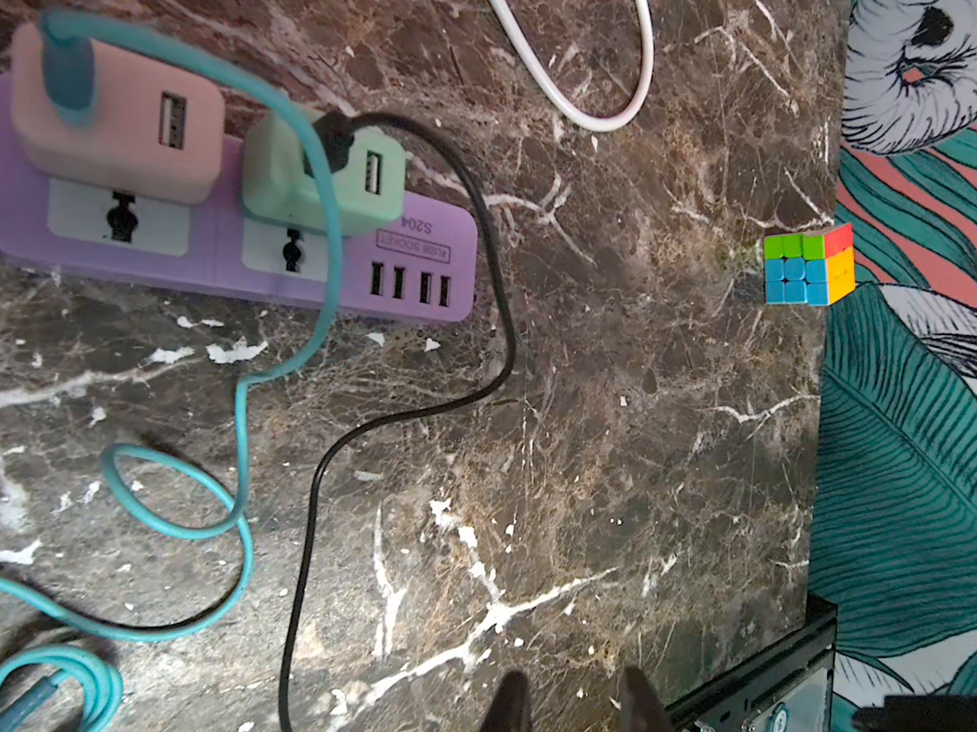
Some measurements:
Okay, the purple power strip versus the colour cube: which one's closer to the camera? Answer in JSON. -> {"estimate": "purple power strip"}
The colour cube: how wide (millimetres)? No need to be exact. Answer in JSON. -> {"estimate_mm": 73}
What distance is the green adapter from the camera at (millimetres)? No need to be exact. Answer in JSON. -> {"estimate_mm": 167}
